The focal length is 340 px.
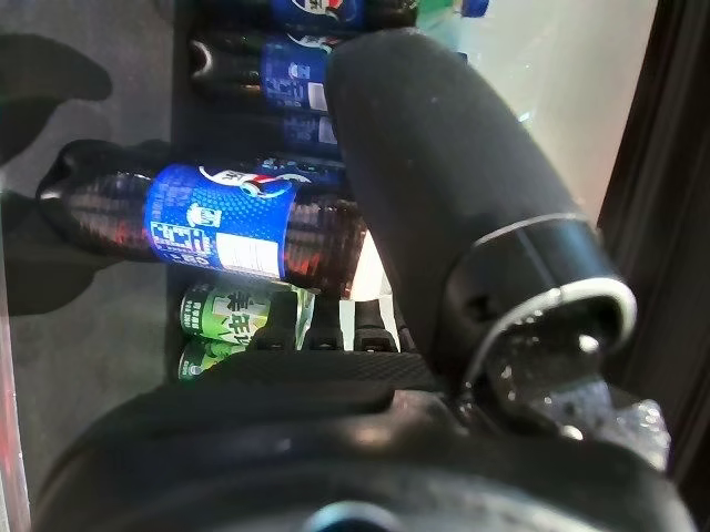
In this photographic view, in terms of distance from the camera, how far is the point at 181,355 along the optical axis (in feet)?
1.085

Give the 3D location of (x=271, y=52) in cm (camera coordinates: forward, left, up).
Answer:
(26.7, 6.4, 16.6)

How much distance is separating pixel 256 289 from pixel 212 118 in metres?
0.159

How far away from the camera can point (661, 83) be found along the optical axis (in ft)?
0.974

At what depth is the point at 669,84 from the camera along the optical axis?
11.37 inches

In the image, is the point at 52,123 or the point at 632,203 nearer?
the point at 52,123

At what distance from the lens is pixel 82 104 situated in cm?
18.9

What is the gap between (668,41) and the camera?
11.50 inches

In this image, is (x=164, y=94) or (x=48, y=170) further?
(x=164, y=94)

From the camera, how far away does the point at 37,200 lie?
173mm

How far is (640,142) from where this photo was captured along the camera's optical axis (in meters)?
0.315

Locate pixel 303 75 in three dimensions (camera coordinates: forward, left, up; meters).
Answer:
(0.271, 0.039, 0.150)

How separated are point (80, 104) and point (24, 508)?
0.787 feet

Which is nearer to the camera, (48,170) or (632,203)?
(48,170)

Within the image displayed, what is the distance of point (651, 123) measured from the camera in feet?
1.001

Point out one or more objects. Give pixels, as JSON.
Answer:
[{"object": "bottle", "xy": [223, 227]}]
